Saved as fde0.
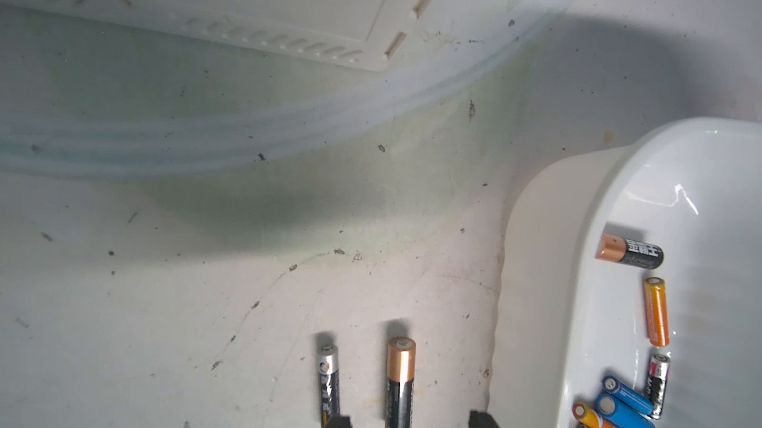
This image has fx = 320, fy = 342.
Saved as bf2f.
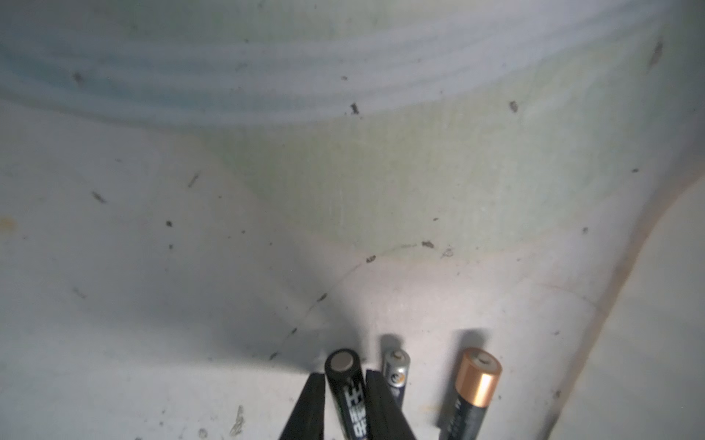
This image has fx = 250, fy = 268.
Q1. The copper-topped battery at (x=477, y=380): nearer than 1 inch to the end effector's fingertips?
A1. No

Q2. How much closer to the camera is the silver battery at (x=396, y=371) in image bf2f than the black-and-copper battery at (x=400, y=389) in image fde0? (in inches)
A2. 2.3 inches

